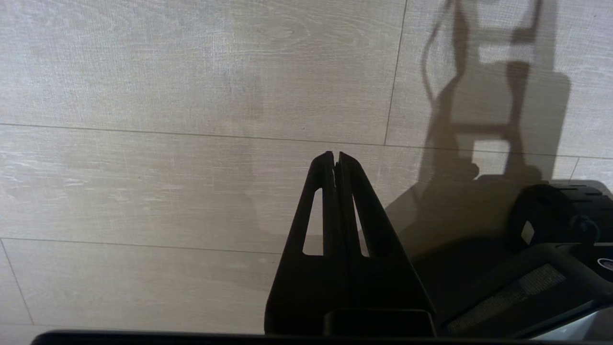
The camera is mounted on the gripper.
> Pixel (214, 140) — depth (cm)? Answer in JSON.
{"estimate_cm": 44.7}
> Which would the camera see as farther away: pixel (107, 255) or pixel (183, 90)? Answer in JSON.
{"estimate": "pixel (107, 255)"}
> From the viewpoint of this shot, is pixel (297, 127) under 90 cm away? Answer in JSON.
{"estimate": true}
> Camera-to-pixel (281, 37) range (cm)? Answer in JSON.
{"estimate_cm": 39.3}
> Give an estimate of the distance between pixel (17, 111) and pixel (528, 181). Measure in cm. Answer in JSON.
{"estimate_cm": 75.0}
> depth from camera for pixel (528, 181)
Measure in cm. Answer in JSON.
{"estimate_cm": 46.1}
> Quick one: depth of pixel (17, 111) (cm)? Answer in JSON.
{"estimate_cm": 43.9}
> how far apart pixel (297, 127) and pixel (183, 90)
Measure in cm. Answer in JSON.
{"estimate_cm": 16.2}
